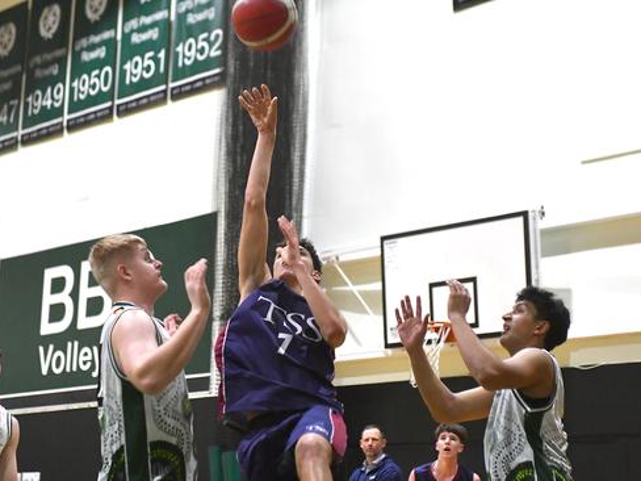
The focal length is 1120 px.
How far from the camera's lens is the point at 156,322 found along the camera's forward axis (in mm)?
4514

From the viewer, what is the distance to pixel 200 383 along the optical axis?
11.2 m

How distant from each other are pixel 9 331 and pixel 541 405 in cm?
986

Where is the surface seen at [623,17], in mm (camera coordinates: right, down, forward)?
(2395, -1761, 8859)

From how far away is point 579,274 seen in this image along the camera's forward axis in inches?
346

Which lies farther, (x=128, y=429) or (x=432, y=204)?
(x=432, y=204)

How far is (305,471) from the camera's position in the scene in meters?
4.50

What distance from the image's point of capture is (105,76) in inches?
527

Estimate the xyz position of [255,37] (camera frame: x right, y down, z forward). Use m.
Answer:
(-0.44, -1.38, 7.61)

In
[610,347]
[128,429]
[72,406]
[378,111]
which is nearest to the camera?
[128,429]

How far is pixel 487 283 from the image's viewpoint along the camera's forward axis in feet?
29.4

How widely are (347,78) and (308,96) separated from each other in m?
0.42

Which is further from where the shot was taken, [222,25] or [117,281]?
[222,25]

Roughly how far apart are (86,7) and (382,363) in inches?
259

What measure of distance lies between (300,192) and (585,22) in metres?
3.02

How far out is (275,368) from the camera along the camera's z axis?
4.75m

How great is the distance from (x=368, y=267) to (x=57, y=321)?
14.8ft

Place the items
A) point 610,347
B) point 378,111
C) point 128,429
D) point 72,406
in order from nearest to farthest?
1. point 128,429
2. point 610,347
3. point 378,111
4. point 72,406

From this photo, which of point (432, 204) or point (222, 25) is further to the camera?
point (222, 25)

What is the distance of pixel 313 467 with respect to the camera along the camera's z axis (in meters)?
4.48

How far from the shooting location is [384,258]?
973 centimetres

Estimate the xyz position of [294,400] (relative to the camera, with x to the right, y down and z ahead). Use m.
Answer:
(-0.11, 0.67, 4.71)

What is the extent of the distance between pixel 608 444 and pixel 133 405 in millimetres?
4997
